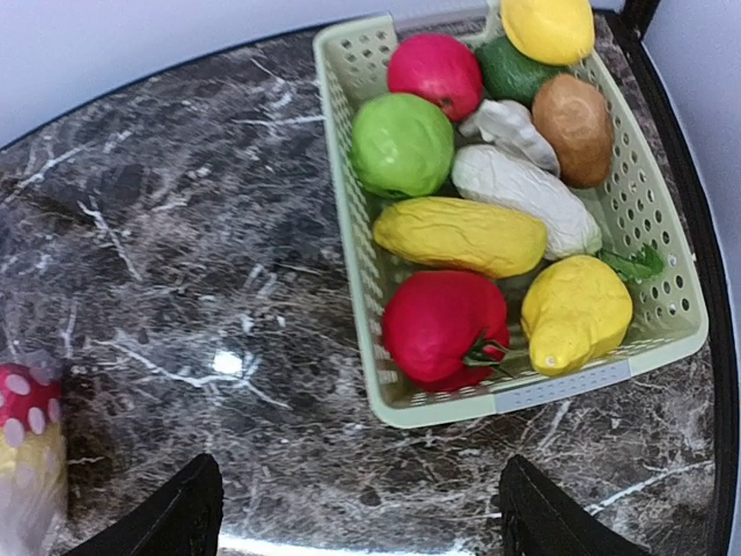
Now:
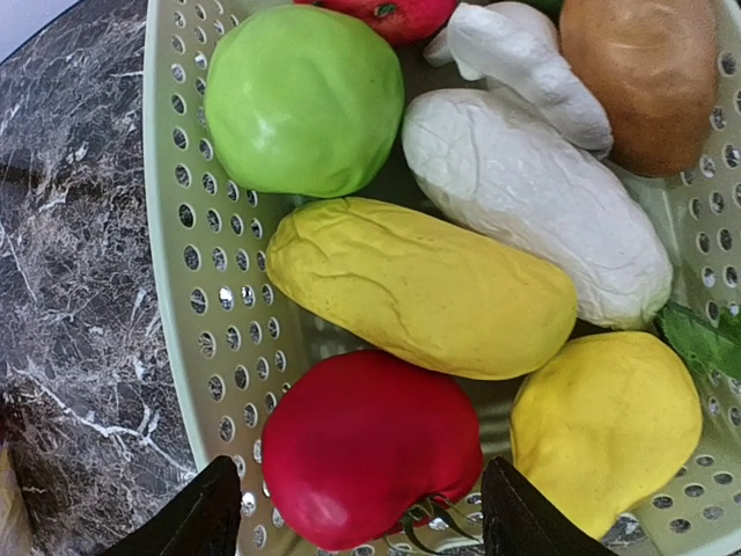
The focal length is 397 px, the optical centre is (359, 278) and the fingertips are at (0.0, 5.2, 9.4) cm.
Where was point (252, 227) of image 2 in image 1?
[365, 214]
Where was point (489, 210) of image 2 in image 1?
[501, 198]
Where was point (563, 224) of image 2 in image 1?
[538, 202]
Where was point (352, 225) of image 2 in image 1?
[433, 204]
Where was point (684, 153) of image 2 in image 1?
[597, 168]
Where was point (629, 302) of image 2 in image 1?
[575, 240]
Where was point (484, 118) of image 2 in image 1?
[496, 156]
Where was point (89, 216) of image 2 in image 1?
[210, 214]
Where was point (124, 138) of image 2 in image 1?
[248, 164]
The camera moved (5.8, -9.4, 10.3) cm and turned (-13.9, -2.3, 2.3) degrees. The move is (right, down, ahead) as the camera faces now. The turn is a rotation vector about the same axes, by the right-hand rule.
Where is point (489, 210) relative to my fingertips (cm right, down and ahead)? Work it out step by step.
Match in image 1: (501, 198)
Lens distortion: small
Corrected for the turn = (501, 198) rotated by (13.9, 2.3, -2.3) degrees = (527, 81)
Shift in y = 81 − 210 = -129 px
Pixels from centre = 81 − 278 = -197 px
Depth = (focal length × move down − pixels from centre × move ahead) ÷ shift = (397 × (-9.4) − (-197) × 10.3) ÷ (-129) = (-3731.8 − (-2029.1)) ÷ (-129) = -1702.7 ÷ (-129) = 13.2 cm
Right of the camera ≈ 4.5 cm
Down from the camera ≈ -2.4 cm
Offset = (right, down, depth) − fingertips = (4.5, -2.4, 13.2) − (0.0, 5.2, 9.4) = (4.5, -7.6, 3.8) cm
Is that point where the fingertips would close? no
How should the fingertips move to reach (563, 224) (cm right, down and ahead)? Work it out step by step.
Match in image 1: (538, 202)
Lens distortion: too large to triangulate
Depth by eye ≈ 11.5 cm
Right of the camera ≈ 6.5 cm
Down from the camera ≈ -1.7 cm
Offset = (right, down, depth) − fingertips = (6.5, -1.7, 11.5) − (0.0, 5.2, 9.4) = (6.5, -6.9, 2.1) cm
Is that point where the fingertips would close? no
